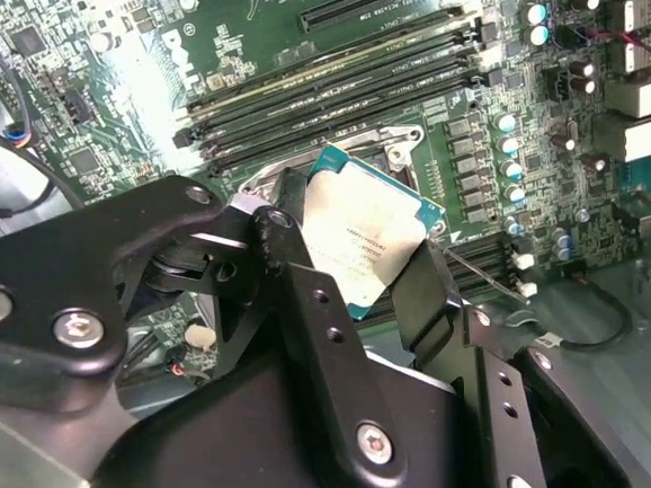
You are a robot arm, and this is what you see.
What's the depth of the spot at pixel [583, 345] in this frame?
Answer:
Looks like 232 millimeters.
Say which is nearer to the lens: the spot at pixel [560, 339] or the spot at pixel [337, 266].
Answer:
Pretty sure it's the spot at pixel [337, 266].
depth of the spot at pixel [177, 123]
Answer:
It's roughly 229 millimeters from the lens.
